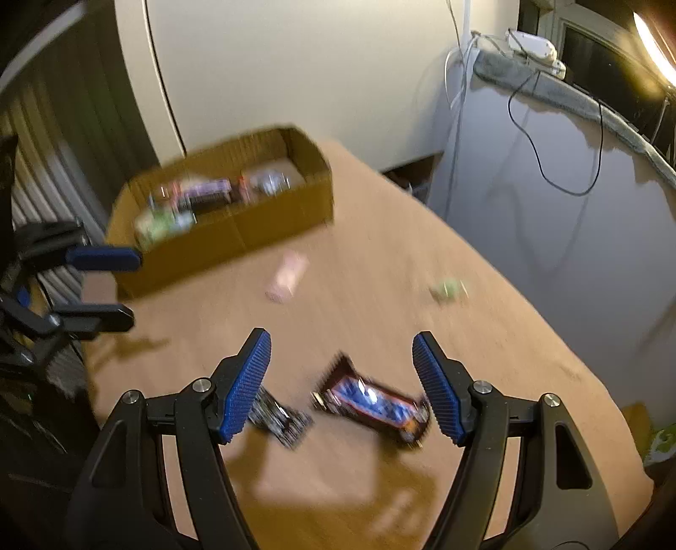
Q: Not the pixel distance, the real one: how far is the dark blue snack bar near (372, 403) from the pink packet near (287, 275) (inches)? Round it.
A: around 5 in
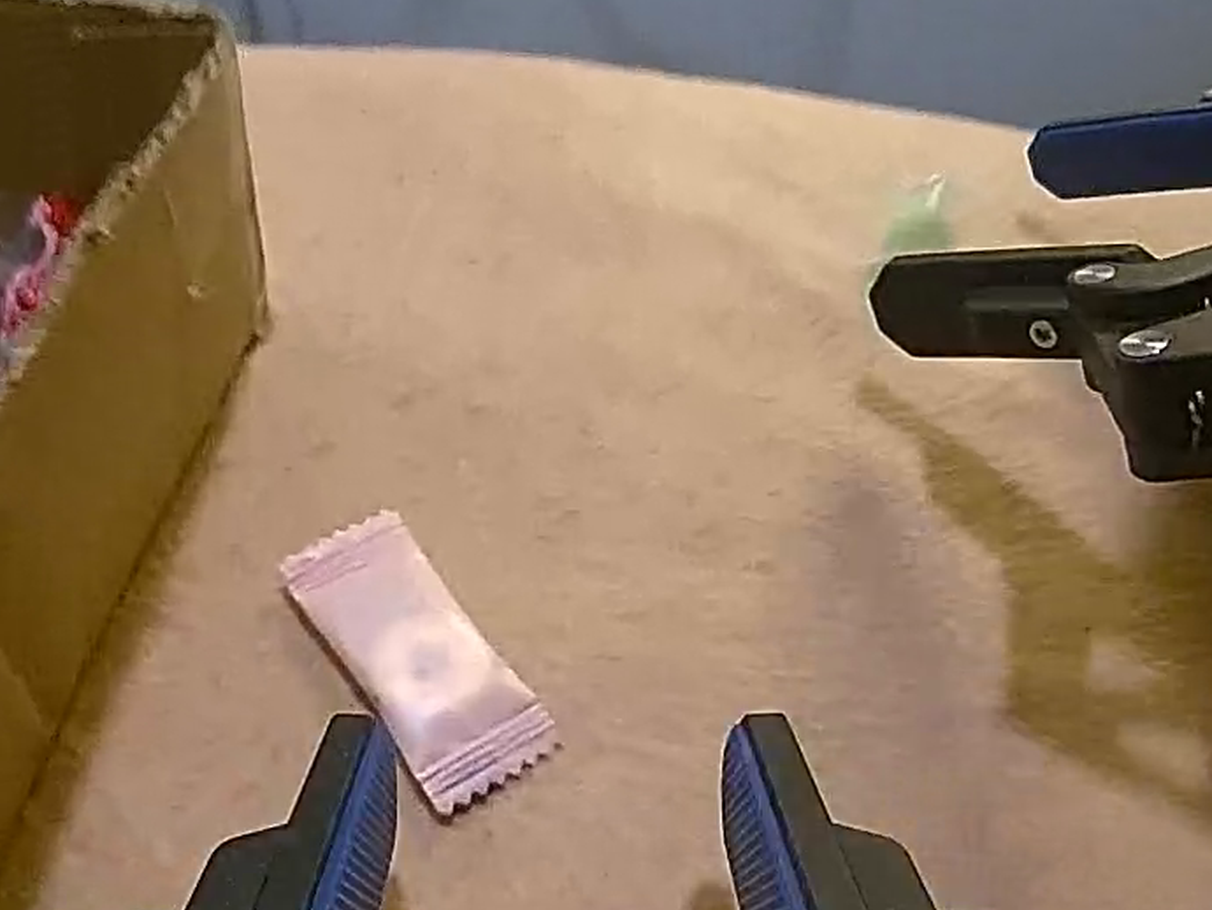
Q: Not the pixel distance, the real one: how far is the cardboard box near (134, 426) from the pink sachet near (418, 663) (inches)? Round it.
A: around 2 in
